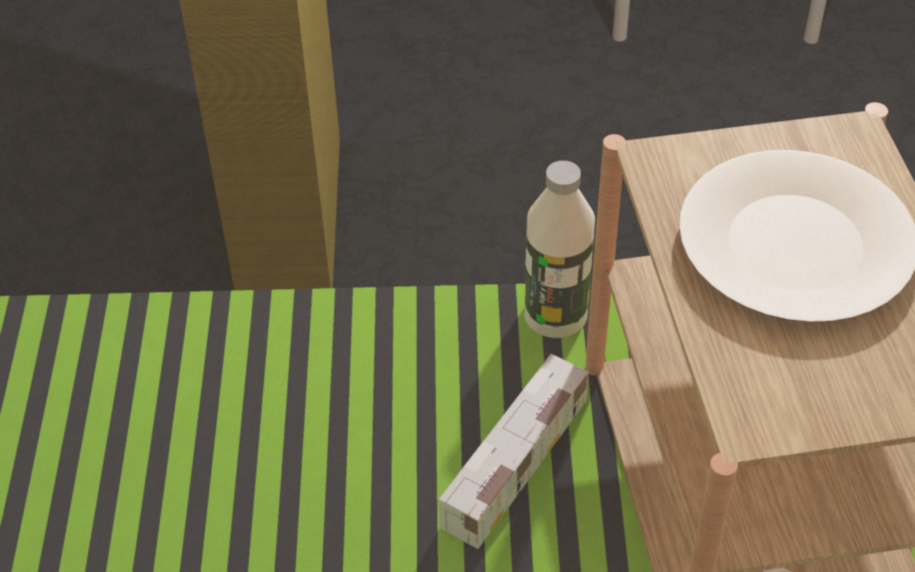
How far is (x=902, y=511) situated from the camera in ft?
3.672

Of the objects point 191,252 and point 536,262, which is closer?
point 536,262

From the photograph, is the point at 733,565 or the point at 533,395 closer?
the point at 733,565

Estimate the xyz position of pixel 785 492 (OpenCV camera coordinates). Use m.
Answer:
(0.249, 0.157, 1.132)

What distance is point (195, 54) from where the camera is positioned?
2115 millimetres

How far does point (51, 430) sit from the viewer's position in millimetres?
1363

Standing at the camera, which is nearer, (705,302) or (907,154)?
(705,302)

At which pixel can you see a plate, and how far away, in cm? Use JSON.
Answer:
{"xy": [798, 235], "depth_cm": 111.0}

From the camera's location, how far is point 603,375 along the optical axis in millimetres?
1388

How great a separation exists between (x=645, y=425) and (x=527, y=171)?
141.4 cm

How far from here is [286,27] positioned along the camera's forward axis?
208.2 cm

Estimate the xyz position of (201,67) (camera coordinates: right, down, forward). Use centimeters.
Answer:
(-36.7, -31.3, 213.2)

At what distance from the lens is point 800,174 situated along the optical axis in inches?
45.03

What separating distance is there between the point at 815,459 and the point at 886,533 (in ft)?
0.261

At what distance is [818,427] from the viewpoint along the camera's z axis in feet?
3.275

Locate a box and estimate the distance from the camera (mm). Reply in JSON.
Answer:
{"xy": [512, 451], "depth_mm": 1286}

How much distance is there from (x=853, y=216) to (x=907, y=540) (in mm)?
245

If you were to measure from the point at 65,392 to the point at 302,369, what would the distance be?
0.222 meters

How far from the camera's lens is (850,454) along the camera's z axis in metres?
1.154
